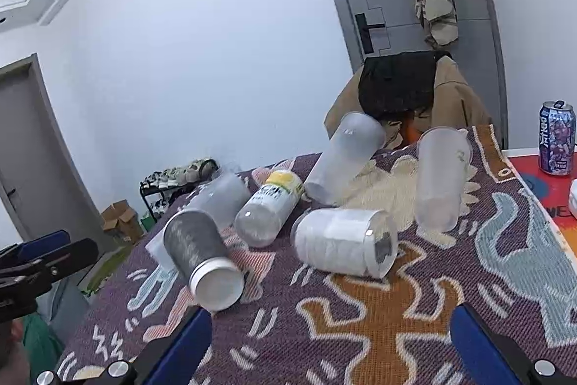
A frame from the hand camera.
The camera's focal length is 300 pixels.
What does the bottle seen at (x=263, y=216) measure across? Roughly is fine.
6 centimetres.

